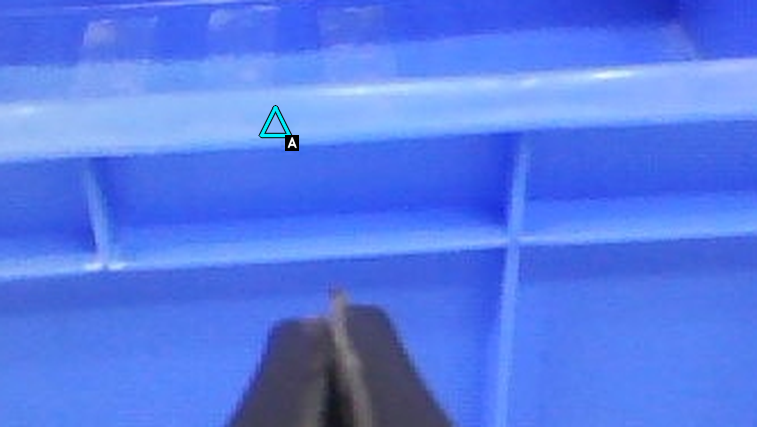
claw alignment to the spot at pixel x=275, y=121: 0.8cm left / 1.0cm up
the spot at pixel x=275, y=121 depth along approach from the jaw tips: 5.3cm
